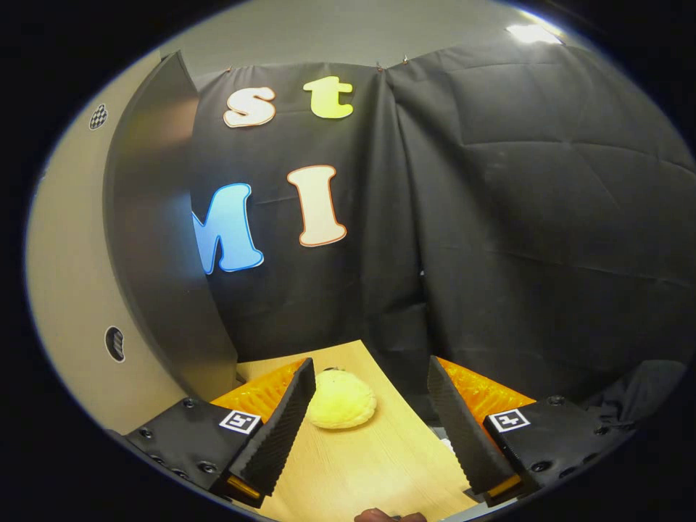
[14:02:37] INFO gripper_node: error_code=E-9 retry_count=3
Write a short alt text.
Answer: A two-jawed gripper reaches toward a fuzzy yellow object on a wooden table, with colourful letters on a black curtain behind.
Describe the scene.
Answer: A fisheye view shows two black and orange gripper jaws on either side of a fluffy yellow object on a light wooden surface. Behind it hangs a black curtain decorated with large letters in blue, green and pale colours. A dark panel and a beige surface stand on the left, and part of a hand shows at the bottom edge.
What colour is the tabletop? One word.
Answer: Tan
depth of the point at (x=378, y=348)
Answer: 89.2 centimetres
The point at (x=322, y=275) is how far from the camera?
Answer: 79.7 centimetres
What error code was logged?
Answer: The logged error code is E-9.
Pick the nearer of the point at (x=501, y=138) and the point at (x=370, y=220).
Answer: the point at (x=501, y=138)
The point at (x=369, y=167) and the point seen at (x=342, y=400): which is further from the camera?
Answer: the point at (x=369, y=167)
